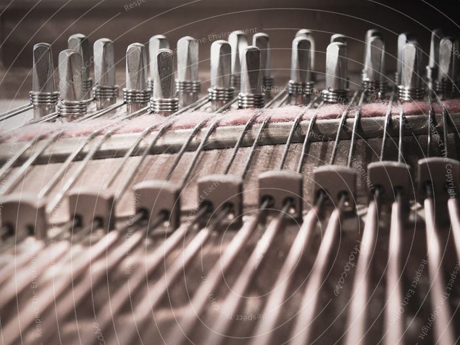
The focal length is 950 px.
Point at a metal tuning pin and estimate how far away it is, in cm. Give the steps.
Position in the image: (43, 82)
Edge pixels: (42, 43), (44, 116)
Size in the image = √((44 − 42)² + (116 − 43)²) = 73 px
Actual size ≈ 3.2 cm
Distance = focal length × actual size / size in the image = 950 × 3.2 / 73 = 41.6 cm
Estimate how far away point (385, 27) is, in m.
0.441
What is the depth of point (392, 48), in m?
0.448
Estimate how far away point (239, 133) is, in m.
0.423
